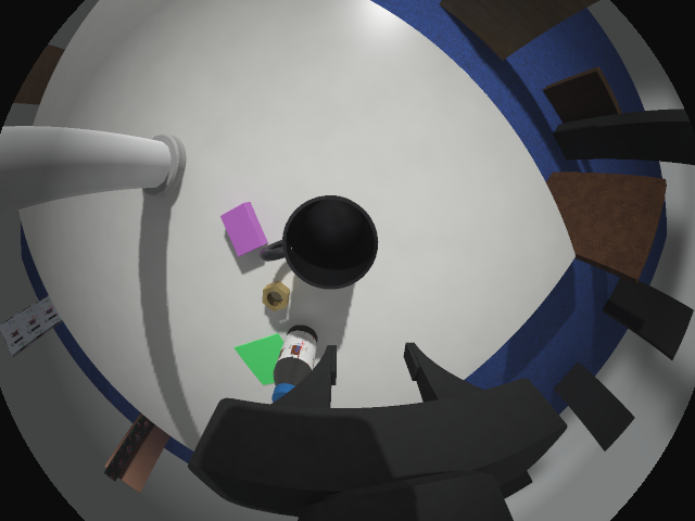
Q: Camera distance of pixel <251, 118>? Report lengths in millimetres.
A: It's roughly 228mm from the lens.
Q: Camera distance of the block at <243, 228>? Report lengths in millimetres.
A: It's roughly 247mm from the lens.
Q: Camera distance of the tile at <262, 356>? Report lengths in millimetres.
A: It's roughly 318mm from the lens.
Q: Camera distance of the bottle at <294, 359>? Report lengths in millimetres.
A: It's roughly 234mm from the lens.
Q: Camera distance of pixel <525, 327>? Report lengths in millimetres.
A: It's roughly 1322mm from the lens.
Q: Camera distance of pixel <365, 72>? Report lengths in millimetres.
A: It's roughly 215mm from the lens.
